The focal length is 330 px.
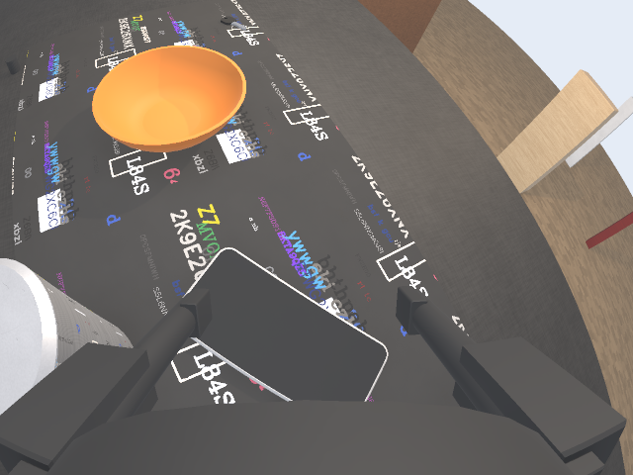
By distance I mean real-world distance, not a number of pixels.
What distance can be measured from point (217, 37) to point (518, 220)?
0.439 metres

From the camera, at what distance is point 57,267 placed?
0.639ft

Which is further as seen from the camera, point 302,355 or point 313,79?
point 313,79

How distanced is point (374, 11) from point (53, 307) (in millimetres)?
1665

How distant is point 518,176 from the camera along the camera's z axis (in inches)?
69.34

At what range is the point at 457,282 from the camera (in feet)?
0.921

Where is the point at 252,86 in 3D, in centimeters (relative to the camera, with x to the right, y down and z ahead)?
(-6.8, -16.3, 32.3)

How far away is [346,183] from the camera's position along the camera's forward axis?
0.967 ft

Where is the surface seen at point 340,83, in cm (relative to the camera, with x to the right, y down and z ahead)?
(3.0, -18.4, 36.2)

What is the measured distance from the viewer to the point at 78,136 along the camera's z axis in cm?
24.5

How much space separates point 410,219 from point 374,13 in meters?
1.462

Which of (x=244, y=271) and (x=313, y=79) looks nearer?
(x=244, y=271)

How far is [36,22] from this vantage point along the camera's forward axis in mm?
306

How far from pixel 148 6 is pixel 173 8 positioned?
44 mm

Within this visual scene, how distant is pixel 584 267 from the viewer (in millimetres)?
1715

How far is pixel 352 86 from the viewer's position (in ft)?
1.200

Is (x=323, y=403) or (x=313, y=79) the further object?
(x=313, y=79)

